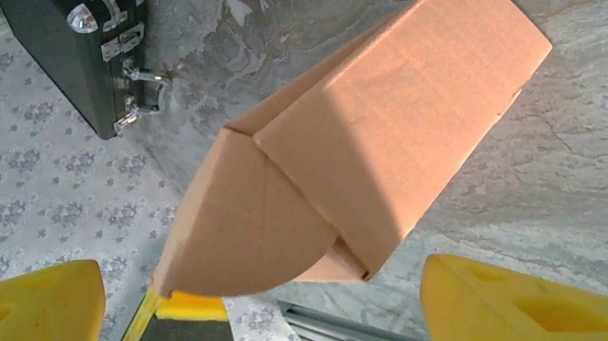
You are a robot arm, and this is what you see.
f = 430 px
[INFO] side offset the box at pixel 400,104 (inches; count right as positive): 1.4
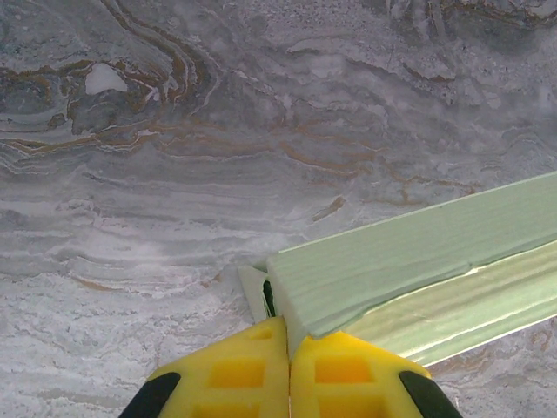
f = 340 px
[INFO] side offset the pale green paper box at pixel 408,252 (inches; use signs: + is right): 1.3
